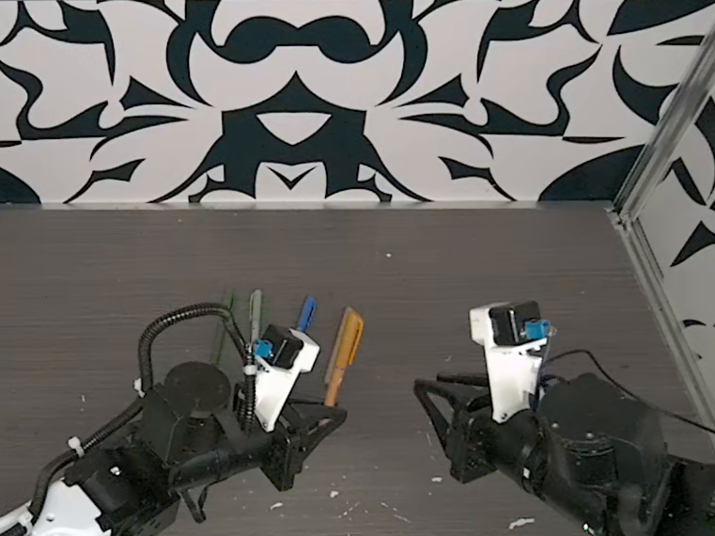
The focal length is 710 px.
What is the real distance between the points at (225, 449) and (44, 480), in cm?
16.1
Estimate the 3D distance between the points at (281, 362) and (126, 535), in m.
0.194
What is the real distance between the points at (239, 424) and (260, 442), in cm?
2.6
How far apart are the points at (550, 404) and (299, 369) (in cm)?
23.8
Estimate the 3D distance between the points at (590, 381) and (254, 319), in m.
0.649
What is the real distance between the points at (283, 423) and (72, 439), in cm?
18.9
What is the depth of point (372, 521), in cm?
89.2
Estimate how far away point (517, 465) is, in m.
0.548
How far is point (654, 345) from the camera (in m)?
1.075
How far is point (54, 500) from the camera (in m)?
0.546
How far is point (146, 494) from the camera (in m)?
0.583
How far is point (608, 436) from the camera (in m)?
0.451
